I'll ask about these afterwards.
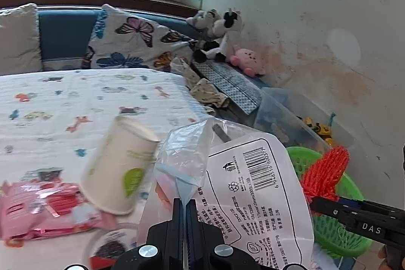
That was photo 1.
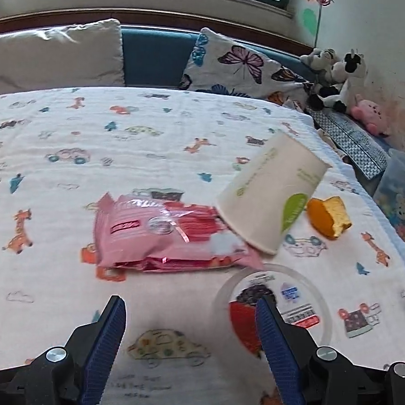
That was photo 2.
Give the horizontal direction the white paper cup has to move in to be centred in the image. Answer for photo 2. left
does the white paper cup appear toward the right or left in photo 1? left
